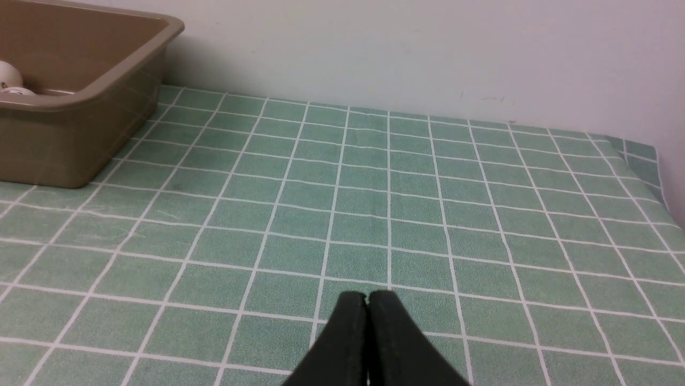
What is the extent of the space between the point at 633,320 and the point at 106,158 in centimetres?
43.5

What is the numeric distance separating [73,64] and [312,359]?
54.1 cm

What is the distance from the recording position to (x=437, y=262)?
0.370m

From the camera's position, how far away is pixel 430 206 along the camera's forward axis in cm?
43.1

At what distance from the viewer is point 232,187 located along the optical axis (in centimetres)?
42.1

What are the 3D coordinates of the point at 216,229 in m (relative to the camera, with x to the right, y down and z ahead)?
(-0.104, 0.021, 0.372)

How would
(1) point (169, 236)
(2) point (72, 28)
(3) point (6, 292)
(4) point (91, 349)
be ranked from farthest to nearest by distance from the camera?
(2) point (72, 28) → (1) point (169, 236) → (3) point (6, 292) → (4) point (91, 349)

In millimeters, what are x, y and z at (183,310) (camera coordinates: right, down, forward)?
(-107, 68, 306)

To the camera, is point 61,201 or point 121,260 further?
point 61,201

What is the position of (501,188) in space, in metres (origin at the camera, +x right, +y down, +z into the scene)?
(0.144, -0.013, 0.470)

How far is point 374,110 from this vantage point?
583 mm

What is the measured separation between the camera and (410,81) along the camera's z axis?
1.862ft

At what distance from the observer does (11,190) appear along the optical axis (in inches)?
15.04

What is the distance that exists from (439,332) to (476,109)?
34.8cm

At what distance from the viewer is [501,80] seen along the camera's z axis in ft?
1.856

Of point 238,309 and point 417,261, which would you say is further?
point 417,261

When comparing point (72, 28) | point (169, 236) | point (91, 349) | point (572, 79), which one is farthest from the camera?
point (572, 79)

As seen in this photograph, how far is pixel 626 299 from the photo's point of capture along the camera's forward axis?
360mm

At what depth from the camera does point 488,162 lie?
511mm

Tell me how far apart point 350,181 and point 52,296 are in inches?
9.78

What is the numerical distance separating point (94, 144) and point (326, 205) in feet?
0.626

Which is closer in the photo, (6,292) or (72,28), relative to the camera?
(6,292)

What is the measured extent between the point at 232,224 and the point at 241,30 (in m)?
0.262
